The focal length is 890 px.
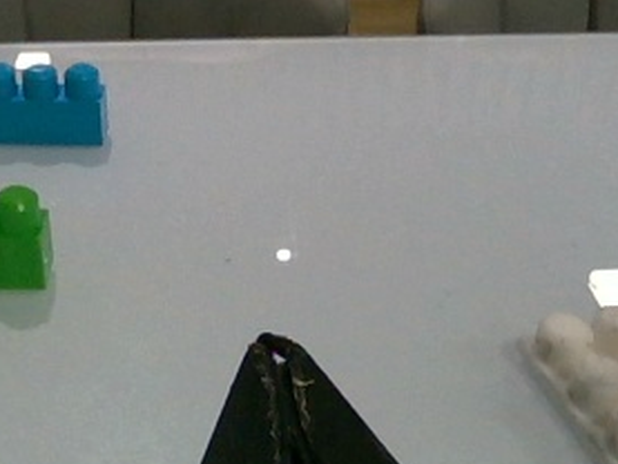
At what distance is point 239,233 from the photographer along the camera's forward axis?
0.595 m

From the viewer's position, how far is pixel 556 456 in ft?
1.472

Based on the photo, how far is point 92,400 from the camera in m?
0.455

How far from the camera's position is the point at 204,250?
0.574 meters

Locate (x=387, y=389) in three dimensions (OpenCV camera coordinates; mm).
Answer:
(38, 81, 481)

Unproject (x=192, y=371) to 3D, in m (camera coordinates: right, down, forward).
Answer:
(-0.063, 0.074, 0.480)

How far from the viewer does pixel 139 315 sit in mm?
515

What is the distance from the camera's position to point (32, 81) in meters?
0.639

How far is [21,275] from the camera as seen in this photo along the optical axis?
51.0 cm

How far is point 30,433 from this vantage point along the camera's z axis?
0.431m

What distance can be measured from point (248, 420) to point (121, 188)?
56.1 cm

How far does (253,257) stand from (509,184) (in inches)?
8.38

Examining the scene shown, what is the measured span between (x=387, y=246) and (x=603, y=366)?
168mm

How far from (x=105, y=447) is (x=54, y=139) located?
0.308 meters

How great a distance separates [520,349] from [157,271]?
0.214 m

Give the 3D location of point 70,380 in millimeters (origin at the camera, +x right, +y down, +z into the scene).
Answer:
(-126, 78, 464)

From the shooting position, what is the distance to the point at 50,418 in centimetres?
44.2

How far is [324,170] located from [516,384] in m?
0.240
